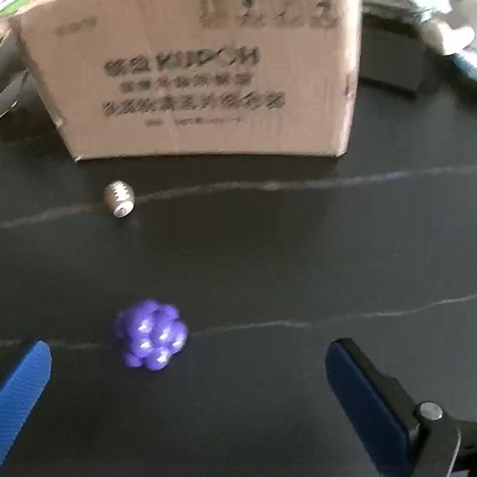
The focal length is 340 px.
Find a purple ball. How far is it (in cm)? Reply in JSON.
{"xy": [150, 335], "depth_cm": 16.5}
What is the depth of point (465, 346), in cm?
13.9
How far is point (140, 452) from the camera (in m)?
0.15
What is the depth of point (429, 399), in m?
0.13
